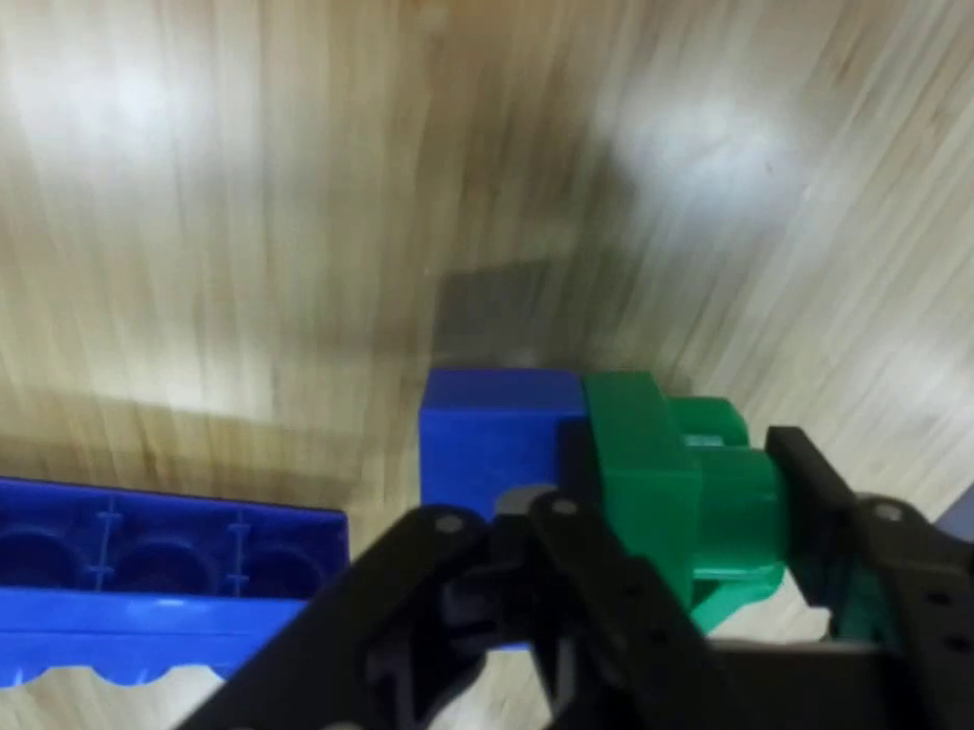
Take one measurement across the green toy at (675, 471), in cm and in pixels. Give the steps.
Physical span ≈ 6.1 cm
Endpoints: (608, 373), (763, 598)
Apparent span = √((763 - 608)² + (598 - 373)²) = 273 px
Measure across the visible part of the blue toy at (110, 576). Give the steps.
Physical span ≈ 4.5 cm
Endpoints: (103, 677), (116, 490)
Apparent span = √((116 - 103)² + (677 - 490)²) = 187 px
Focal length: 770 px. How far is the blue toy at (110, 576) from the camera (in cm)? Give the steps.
Distance = focal length × physical span / apparent span = 770 × 4.5 / 187 = 18.5 cm
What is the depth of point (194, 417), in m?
0.185
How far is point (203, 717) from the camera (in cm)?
7.9
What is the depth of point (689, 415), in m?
0.180
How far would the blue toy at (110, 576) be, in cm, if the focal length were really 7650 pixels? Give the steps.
Distance = focal length × physical span / apparent span = 7650 × 4.5 / 187 = 184.1 cm
